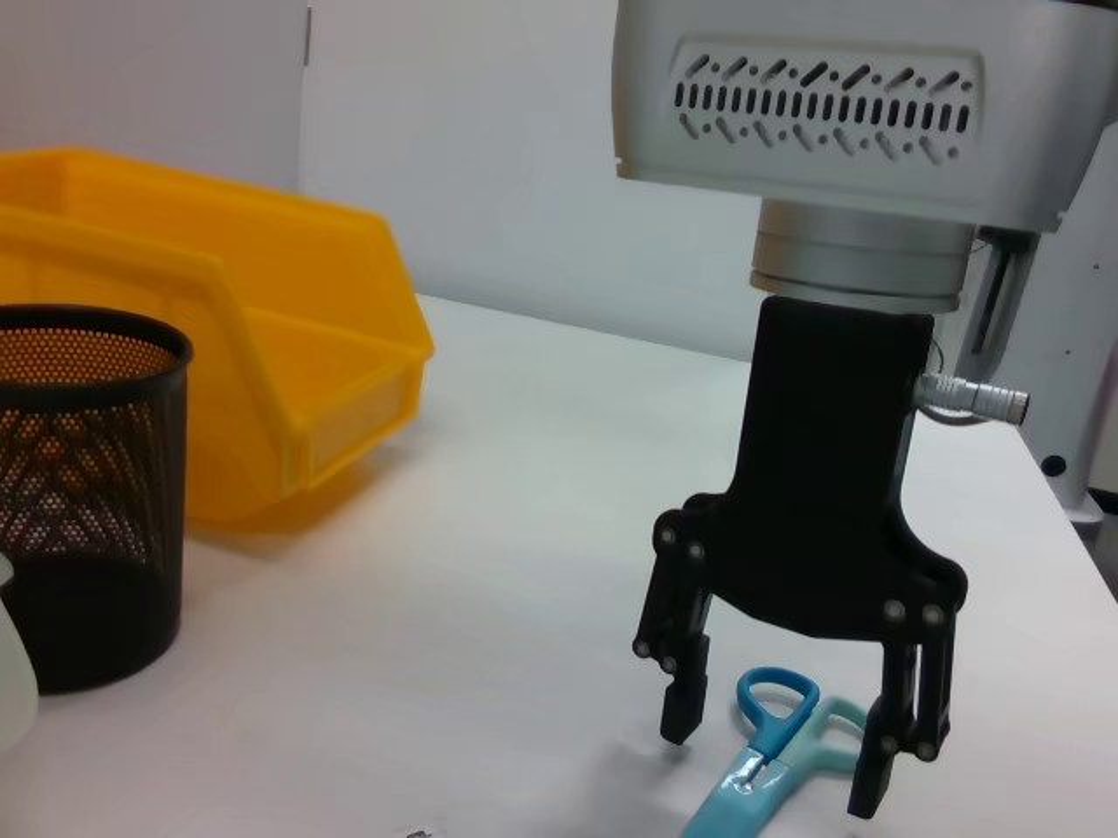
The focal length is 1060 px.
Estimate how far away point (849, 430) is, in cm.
27.1
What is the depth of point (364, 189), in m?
0.89
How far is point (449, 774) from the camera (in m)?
0.34
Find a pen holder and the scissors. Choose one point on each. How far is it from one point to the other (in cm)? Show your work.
Pen holder: at (77, 526), depth ≈ 32.7 cm
Scissors: at (771, 769), depth ≈ 35.6 cm
Offset in the image plane ≈ 23.3 cm
Depth offset = 35.6 - 32.7 = 2.9 cm
Distance = sqrt(offset in the image plane^2 + depth offset^2) = sqrt(23.3^2 + 2.9^2) = 23.5 cm
